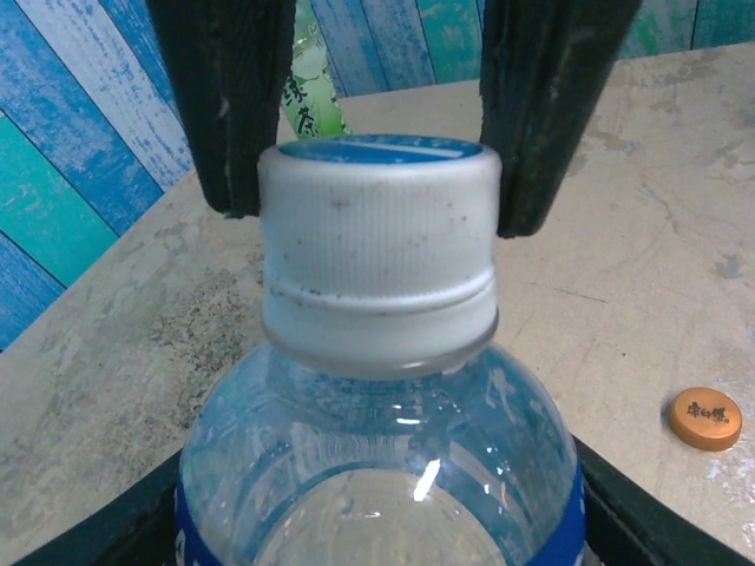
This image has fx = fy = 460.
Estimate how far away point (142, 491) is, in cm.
6.5
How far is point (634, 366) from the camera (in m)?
0.268
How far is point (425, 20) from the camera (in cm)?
63.2
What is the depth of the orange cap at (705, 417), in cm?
23.7
